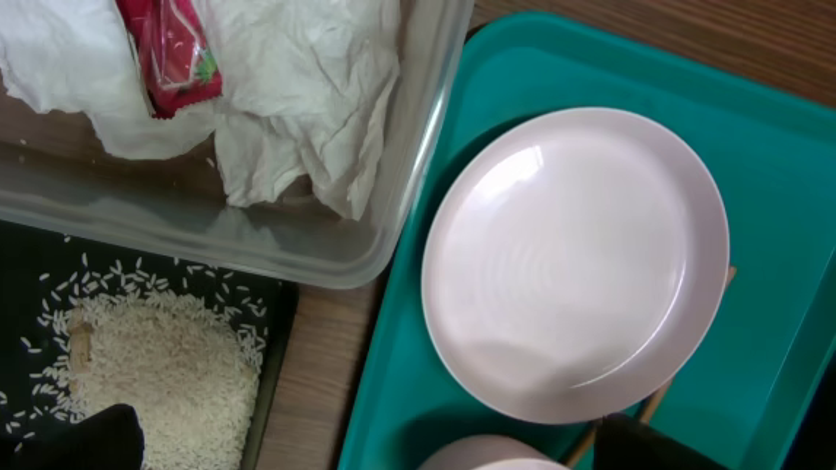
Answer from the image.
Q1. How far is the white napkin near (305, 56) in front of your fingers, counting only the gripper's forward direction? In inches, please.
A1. 6.9 in from the fingertips.

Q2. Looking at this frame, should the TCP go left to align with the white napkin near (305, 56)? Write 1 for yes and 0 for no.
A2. 1

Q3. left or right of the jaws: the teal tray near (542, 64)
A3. I'm going with right.

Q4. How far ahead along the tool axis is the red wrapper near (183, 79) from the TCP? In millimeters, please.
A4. Approximately 163 mm.

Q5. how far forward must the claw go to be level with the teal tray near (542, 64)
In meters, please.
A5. That'd be 0.219 m.

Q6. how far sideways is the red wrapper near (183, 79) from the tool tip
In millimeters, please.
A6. Should be 86 mm left.

